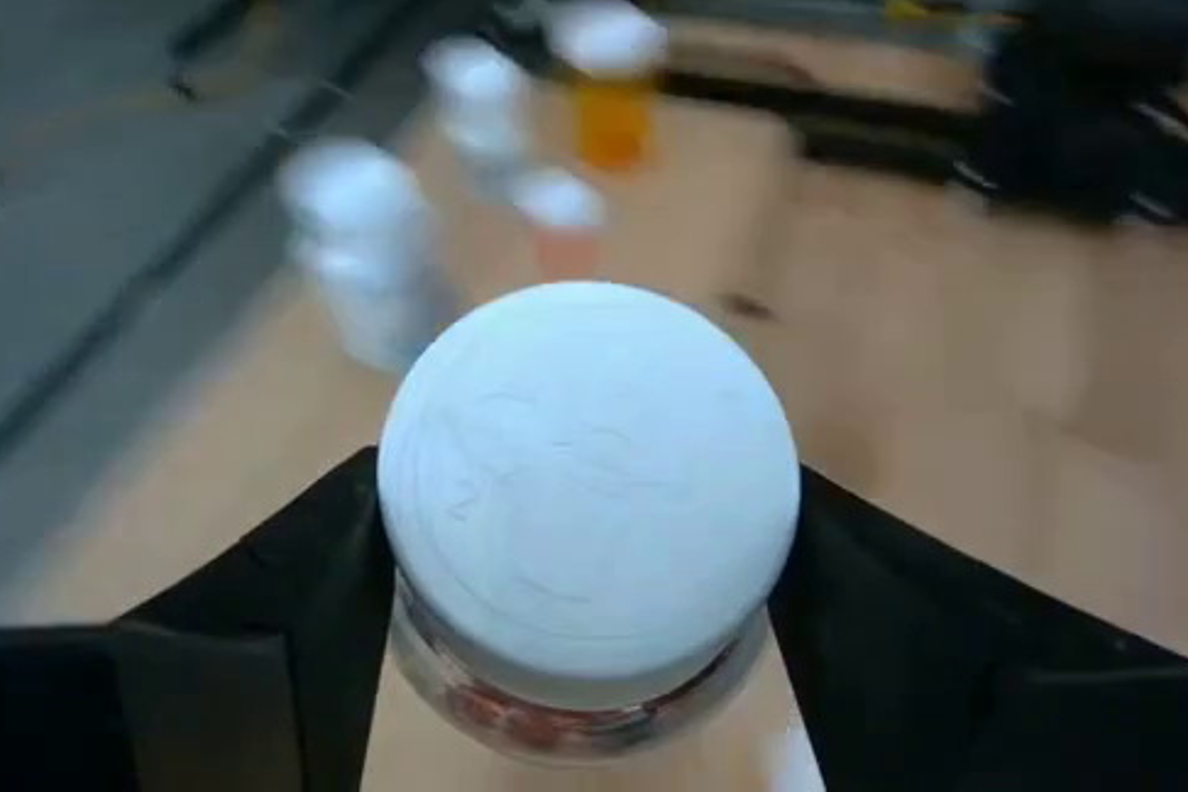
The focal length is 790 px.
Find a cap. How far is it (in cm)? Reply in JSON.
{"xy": [590, 482], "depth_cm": 8.3}
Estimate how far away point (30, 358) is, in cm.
151.2
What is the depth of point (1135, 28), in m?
0.459
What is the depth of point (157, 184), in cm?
179.9
